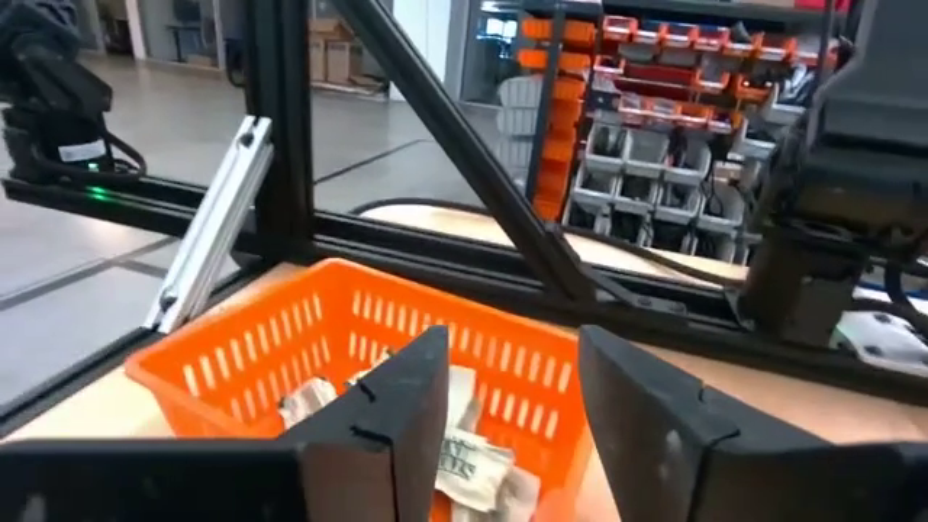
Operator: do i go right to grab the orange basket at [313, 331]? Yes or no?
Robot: no
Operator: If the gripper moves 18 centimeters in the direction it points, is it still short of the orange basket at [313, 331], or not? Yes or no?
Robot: no
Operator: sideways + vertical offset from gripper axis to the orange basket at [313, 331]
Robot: left 8.6 centimeters; down 5.7 centimeters
